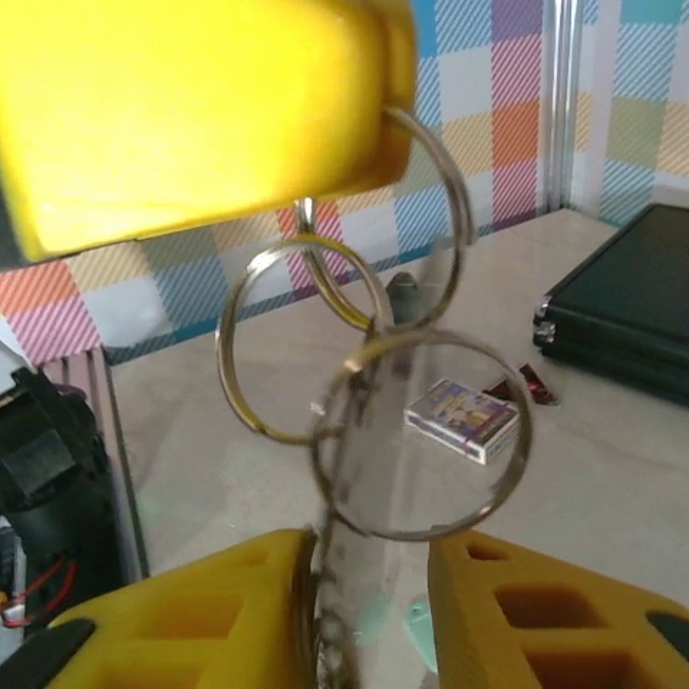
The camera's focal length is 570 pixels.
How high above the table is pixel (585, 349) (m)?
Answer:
0.037 metres
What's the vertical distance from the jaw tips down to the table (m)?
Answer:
0.269 metres
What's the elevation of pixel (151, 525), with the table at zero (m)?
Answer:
0.000 metres
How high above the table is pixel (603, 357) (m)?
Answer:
0.035 metres
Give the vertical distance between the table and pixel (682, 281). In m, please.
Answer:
0.070 metres
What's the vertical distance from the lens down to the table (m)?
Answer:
0.349 metres
